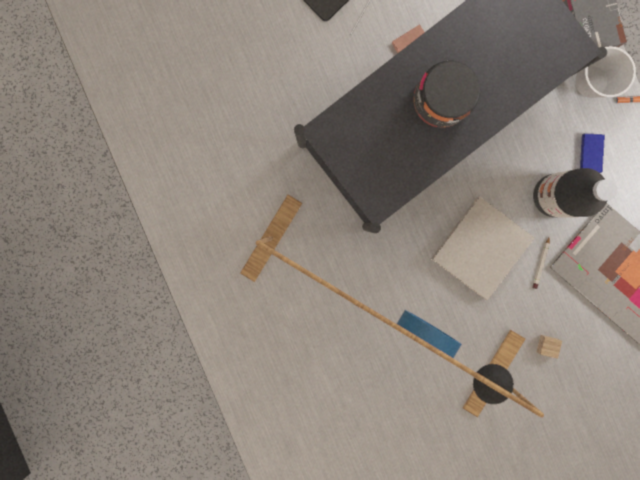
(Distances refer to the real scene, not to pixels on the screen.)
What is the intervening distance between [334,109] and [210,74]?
0.341 m

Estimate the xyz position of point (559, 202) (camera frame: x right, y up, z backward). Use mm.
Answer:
(372, 58, -1483)

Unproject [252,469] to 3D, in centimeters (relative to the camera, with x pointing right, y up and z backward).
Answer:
(-11.8, -40.0, -166.3)

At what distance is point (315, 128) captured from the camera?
1398mm

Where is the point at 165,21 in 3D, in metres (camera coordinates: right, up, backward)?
(-0.267, 0.377, -1.647)

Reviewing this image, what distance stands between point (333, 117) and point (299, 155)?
0.861 feet

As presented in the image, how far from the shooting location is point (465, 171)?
1.652 m

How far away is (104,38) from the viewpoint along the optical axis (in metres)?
1.648

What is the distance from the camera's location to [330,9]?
163.8 cm

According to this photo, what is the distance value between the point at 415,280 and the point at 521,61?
441 mm

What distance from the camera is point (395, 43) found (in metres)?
1.627

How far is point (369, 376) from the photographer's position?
1660 mm

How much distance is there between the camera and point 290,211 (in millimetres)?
1642

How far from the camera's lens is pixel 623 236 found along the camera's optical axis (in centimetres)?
164.1

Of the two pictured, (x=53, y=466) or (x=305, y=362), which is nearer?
(x=305, y=362)

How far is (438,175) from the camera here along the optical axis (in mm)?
1399

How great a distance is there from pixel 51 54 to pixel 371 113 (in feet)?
4.397

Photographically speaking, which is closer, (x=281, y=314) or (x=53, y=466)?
(x=281, y=314)

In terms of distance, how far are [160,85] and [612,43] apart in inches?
30.05

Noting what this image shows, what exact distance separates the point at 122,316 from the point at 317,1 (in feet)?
3.769
